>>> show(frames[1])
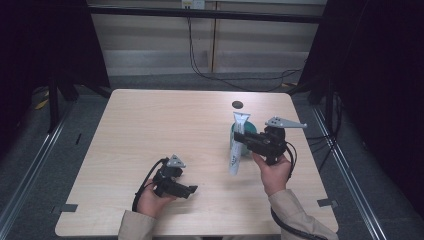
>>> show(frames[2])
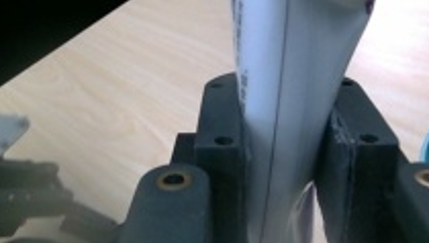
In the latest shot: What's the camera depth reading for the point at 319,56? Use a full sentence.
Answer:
The distance between the lens and the point at 319,56 is 7.7 cm.
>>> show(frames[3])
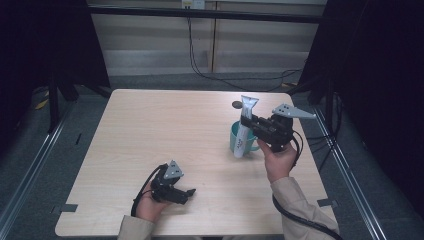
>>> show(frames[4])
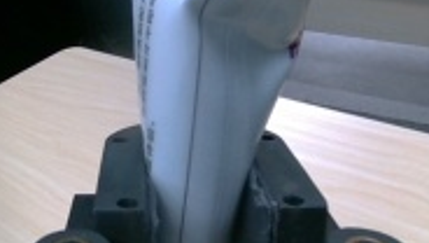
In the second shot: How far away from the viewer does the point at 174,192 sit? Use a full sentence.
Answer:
Measured from the camera, the point at 174,192 is 7.0 cm away.
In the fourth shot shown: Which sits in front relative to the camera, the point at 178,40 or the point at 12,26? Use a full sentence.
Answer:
Between the point at 178,40 and the point at 12,26, the one closer to the camera is the point at 178,40.
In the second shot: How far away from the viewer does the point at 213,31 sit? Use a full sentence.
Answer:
The distance between the lens and the point at 213,31 is 49.1 cm.
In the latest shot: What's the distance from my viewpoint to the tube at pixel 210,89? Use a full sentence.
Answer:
Looking through the camera, the tube at pixel 210,89 is about 7.8 cm away.
